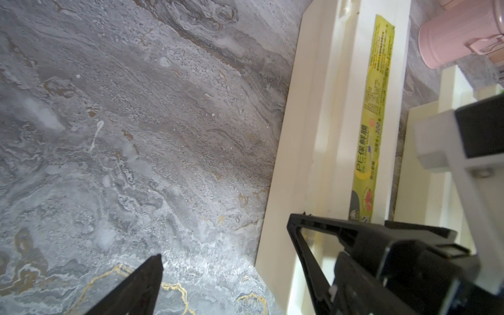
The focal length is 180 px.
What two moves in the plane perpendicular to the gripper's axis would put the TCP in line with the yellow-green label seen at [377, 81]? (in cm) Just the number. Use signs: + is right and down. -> [12.4, -7.6]
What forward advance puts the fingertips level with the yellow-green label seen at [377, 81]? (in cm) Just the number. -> 12.1
